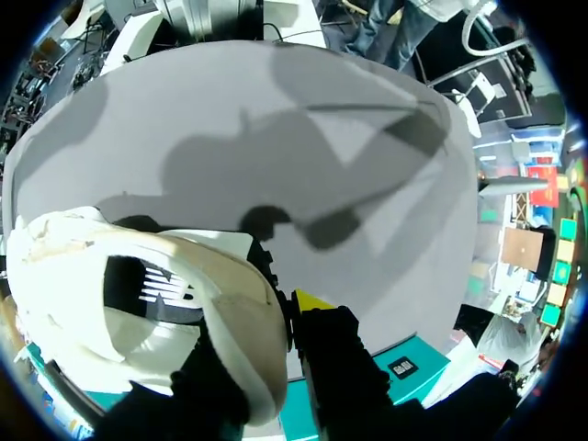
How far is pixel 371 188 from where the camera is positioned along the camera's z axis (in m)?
0.28

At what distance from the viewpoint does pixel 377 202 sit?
0.923ft

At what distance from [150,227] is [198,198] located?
82mm

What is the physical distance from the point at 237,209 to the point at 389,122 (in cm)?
28.9

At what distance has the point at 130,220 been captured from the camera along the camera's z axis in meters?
0.20

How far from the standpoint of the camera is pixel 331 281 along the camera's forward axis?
276mm

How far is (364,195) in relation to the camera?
0.28m

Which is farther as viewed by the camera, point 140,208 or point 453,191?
point 453,191

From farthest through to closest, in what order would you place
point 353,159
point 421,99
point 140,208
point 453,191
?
1. point 453,191
2. point 421,99
3. point 353,159
4. point 140,208

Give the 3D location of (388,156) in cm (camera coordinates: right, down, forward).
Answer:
(16.7, -10.5, 28.0)

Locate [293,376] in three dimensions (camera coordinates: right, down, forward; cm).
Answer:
(1.1, 29.7, 28.1)

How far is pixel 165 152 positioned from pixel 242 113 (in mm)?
114

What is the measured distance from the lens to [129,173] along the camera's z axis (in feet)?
0.65

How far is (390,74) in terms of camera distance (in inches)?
10.62

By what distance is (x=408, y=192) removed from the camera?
29.6 cm

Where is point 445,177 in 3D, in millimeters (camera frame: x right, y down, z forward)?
(352, -94, 321)

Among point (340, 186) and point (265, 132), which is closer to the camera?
point (265, 132)

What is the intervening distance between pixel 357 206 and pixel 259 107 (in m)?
0.20

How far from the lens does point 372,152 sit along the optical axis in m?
0.27

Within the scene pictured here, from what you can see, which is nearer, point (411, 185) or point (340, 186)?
point (340, 186)

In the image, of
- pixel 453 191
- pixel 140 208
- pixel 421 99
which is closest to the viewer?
pixel 140 208

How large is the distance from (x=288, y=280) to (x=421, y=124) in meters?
0.39

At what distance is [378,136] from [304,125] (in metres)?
0.13
